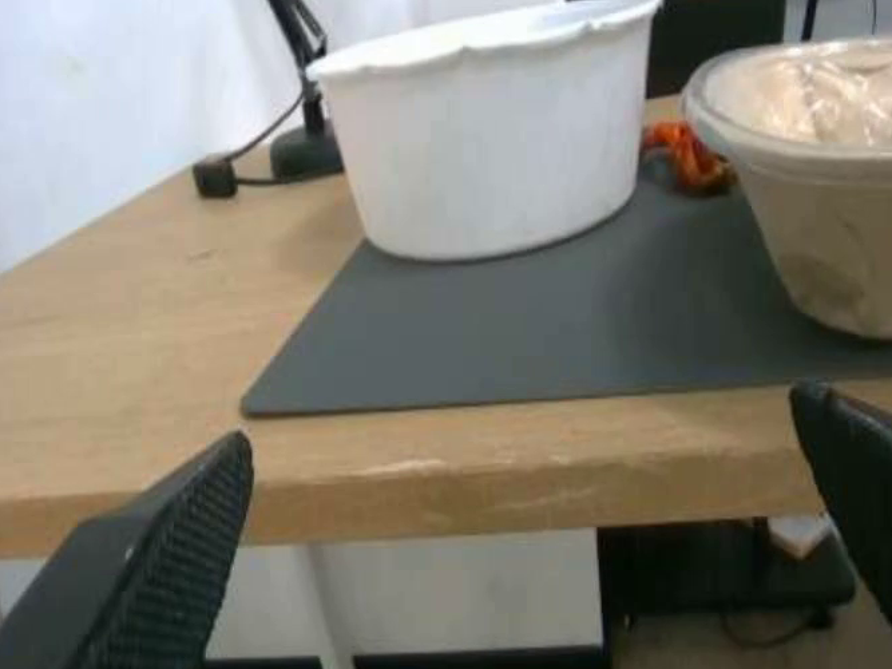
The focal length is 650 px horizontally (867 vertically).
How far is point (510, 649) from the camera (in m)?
1.124
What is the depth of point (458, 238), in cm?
36.3
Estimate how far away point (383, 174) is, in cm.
36.7
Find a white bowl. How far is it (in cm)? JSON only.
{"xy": [487, 130], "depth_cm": 33.6}
